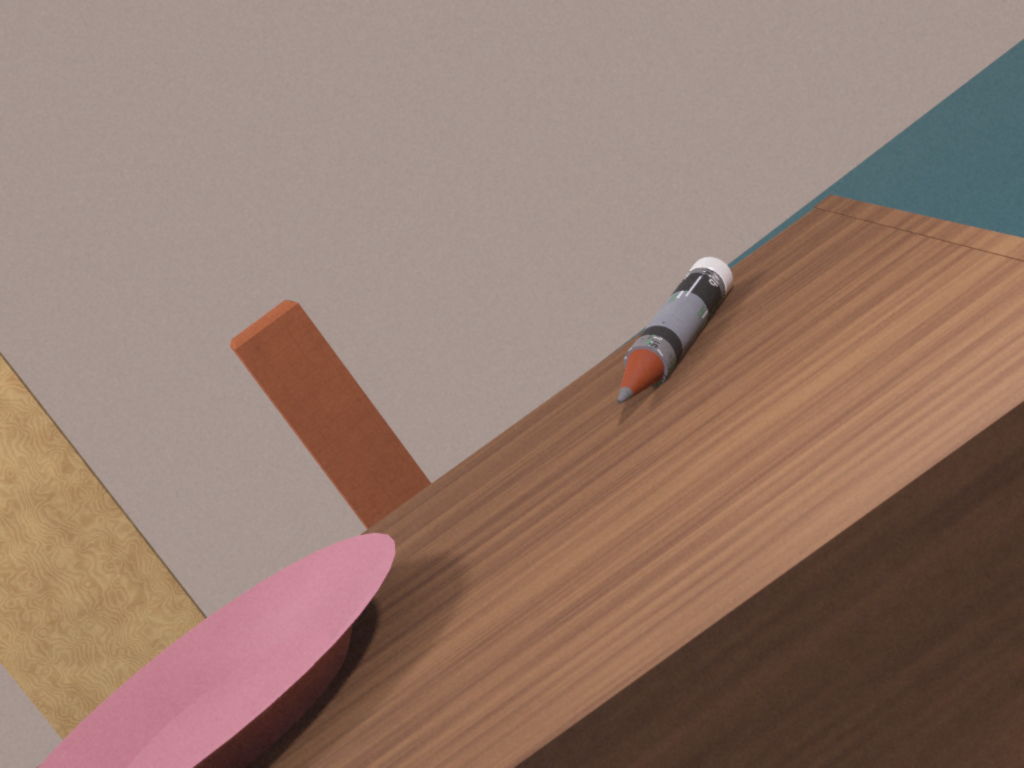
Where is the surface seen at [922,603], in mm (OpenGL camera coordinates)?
(87, -47, -419)

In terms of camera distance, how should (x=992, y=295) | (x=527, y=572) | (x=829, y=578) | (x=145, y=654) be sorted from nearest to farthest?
1. (x=829, y=578)
2. (x=992, y=295)
3. (x=527, y=572)
4. (x=145, y=654)

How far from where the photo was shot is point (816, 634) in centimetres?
41.8

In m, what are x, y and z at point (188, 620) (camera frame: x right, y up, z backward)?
(-0.391, -0.286, -2.389)

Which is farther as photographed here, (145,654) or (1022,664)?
(145,654)

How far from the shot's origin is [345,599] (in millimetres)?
579

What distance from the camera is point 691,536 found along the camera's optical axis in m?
0.470

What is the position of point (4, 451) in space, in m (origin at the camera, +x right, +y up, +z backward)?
(-0.598, -0.079, -2.325)

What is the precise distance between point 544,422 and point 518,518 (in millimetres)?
87

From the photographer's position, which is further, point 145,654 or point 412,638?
point 145,654

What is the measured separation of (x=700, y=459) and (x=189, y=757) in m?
0.170

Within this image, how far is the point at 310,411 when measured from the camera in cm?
154.0

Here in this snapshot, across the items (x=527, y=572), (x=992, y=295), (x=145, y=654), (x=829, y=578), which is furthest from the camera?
(x=145, y=654)

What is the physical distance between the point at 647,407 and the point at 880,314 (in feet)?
0.299

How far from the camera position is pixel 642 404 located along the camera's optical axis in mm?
602

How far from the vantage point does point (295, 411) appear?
153.8 cm

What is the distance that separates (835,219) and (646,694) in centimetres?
27.7

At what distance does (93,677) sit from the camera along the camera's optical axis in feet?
7.772

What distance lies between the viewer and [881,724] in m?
0.422

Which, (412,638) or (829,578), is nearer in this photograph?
(829,578)

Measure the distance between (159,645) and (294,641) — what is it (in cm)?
183.7

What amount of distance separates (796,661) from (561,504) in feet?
0.505

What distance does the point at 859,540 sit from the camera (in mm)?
415
